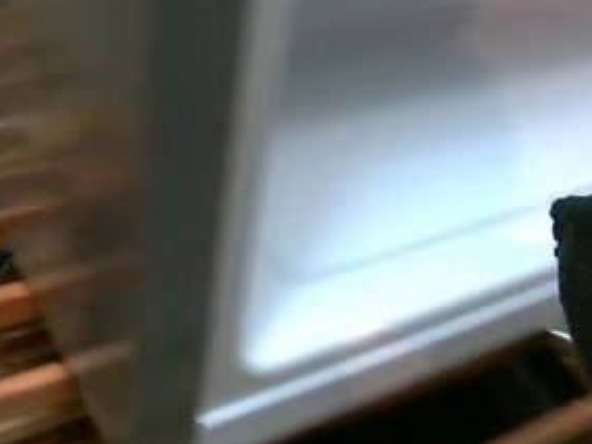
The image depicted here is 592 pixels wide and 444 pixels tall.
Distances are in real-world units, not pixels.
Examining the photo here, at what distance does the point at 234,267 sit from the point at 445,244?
0.432 feet

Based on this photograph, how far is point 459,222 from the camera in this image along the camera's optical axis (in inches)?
13.74

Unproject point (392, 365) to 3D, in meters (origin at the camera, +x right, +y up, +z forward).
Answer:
(0.032, -0.047, 0.294)

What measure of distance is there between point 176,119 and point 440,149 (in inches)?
8.81

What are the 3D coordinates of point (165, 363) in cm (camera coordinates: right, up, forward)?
(-3.6, -3.9, 23.6)

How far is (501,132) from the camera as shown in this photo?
1.360ft

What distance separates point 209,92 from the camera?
0.617 feet

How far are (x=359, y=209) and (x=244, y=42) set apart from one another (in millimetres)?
167

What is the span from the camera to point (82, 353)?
266mm

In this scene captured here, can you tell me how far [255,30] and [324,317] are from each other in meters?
0.132

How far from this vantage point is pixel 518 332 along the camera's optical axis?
12.91 inches

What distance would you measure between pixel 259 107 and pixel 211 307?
63 millimetres

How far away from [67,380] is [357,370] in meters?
0.098

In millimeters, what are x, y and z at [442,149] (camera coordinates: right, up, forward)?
(66, 34, 393)

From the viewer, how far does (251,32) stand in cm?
18.2

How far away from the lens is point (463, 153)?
39.3 centimetres

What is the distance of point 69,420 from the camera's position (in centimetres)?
28.8

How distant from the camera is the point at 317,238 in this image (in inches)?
12.74
